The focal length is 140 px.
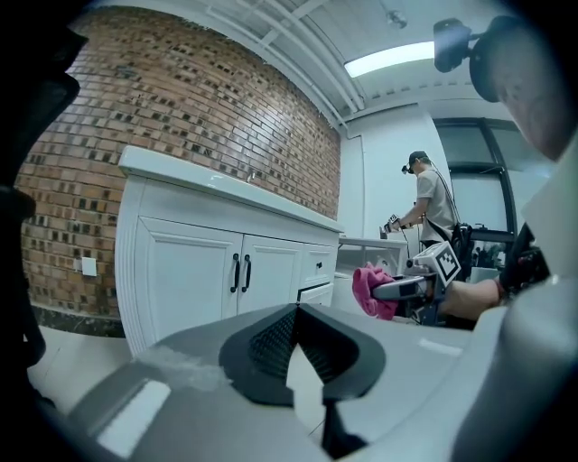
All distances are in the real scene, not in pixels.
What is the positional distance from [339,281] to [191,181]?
1.012 metres

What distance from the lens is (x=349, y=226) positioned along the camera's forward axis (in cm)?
169.5

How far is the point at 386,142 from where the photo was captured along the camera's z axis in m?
1.461

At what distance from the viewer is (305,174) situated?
1321mm

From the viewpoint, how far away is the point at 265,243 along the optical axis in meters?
0.468

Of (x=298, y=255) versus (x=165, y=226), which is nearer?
(x=165, y=226)

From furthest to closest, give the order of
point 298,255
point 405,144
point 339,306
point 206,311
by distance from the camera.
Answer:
point 405,144 > point 339,306 > point 298,255 > point 206,311

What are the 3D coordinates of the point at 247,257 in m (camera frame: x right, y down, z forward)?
(-0.142, 0.079, 0.415)

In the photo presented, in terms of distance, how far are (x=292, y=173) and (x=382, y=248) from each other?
103.5 cm

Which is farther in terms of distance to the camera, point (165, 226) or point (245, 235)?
point (245, 235)

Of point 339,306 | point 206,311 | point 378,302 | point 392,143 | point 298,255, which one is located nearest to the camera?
point 378,302

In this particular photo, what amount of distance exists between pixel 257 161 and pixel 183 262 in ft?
2.899

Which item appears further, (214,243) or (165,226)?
(214,243)

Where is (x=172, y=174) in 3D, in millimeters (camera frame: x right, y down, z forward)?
(-262, -127, 228)

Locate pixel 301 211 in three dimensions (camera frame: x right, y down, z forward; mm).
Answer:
(36, -83, 532)

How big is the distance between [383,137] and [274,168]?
172.5 centimetres

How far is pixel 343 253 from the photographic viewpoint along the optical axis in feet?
5.355

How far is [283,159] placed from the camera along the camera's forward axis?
110.2cm

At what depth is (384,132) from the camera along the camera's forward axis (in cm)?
148.4

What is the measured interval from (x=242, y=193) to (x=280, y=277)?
1.136 ft

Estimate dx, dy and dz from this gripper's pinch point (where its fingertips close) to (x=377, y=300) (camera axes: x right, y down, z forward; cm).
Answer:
(12.4, 5.3, 7.0)

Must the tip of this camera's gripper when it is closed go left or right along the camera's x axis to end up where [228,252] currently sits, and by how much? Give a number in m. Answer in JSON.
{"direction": "left", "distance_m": 0.195}

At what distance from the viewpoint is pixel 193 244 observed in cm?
31.2

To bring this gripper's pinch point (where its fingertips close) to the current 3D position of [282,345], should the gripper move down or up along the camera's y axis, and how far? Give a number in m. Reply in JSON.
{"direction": "down", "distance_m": 0.026}

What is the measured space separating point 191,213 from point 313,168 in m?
1.385

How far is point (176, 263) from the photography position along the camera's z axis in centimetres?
28.0

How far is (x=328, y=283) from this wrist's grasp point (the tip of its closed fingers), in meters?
0.763
